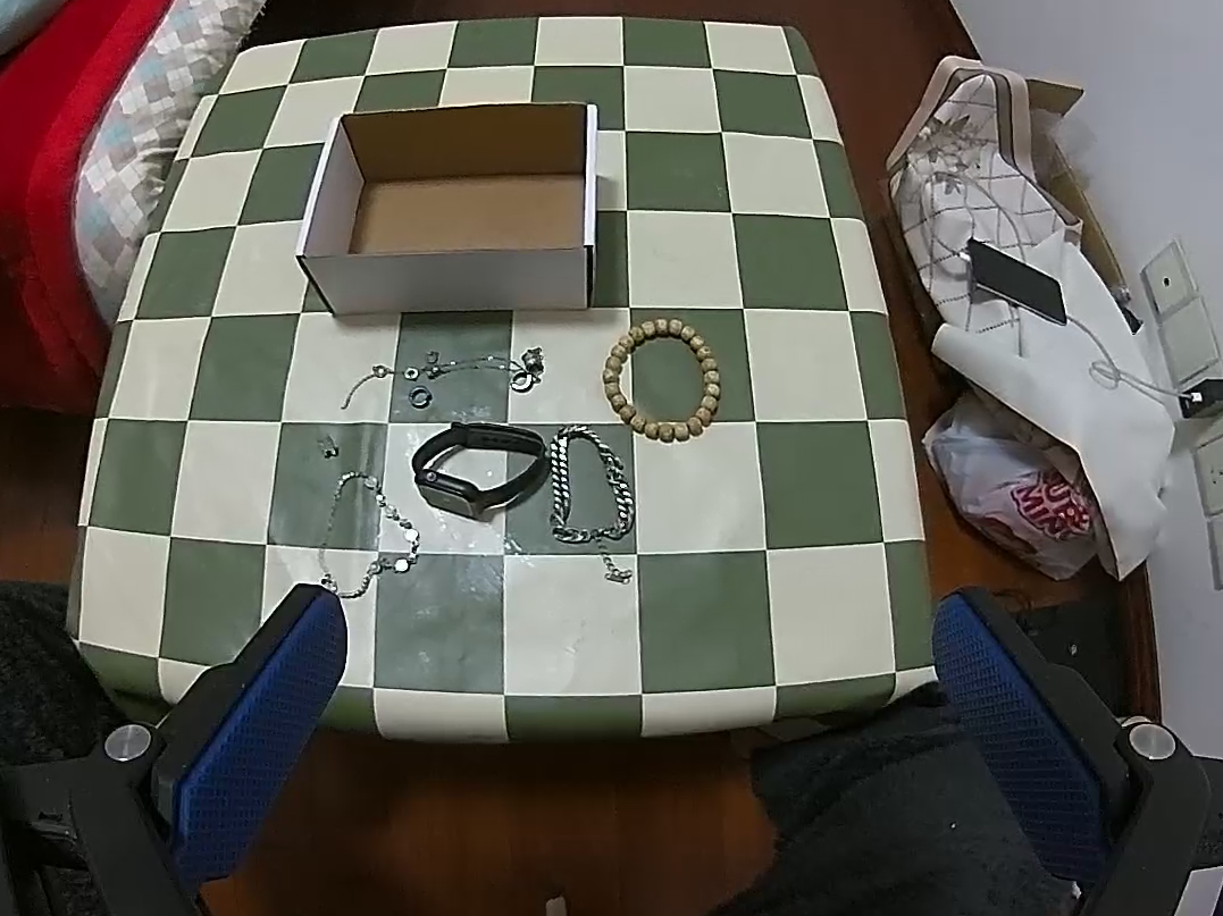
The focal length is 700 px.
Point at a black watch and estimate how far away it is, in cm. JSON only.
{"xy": [446, 492], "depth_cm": 37.4}
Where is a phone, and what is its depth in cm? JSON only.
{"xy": [995, 271], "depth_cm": 79.3}
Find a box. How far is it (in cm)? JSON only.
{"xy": [452, 204], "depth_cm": 48.8}
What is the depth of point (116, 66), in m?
0.497
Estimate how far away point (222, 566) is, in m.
0.375
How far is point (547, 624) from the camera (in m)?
0.381
